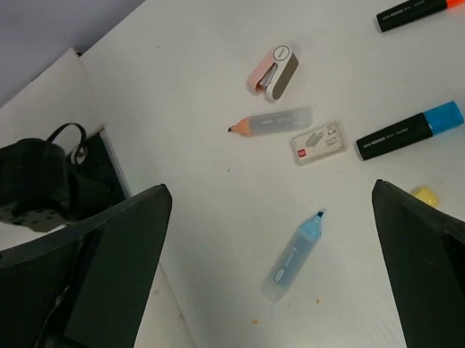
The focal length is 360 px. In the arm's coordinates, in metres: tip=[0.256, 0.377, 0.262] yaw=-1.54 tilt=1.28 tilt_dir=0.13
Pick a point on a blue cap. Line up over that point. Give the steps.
Blue cap: at (443, 117)
Spot straight below the gripper: (353, 246)
Offset right in the picture ≈ 0.101 m
Offset up in the picture ≈ 0.114 m
Picture right, in the arm's axes = (cos(yaw), sin(yaw)) = (cos(-1.54), sin(-1.54)) = (0.031, -1.000)
Picture up, in the arm's axes = (-sin(yaw), cos(yaw)) = (1.000, 0.031)
Move = offset right × picture right + offset up × picture up = 0.101 × (0.031, -1.000) + 0.114 × (1.000, 0.031) = (0.117, -0.097) m
Goal = tip + move = (0.256, 0.377) + (0.117, -0.097) = (0.373, 0.280) m
Distance to move = √(0.117² + (-0.097)²) = 0.152 m
Lined up to begin with (within 0.02 m)? 0.152 ≥ 0.02, so no
